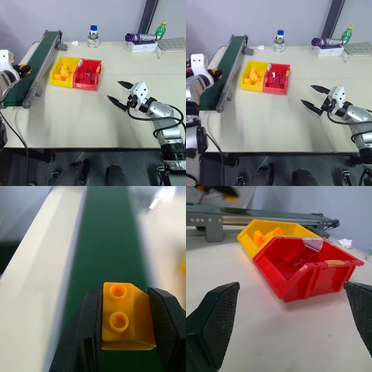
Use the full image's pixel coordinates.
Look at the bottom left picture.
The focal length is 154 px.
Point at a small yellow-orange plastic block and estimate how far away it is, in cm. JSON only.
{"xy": [127, 320], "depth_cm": 8.1}
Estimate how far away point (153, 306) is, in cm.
8.7
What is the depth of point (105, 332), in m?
0.080
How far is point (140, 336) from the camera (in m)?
0.081
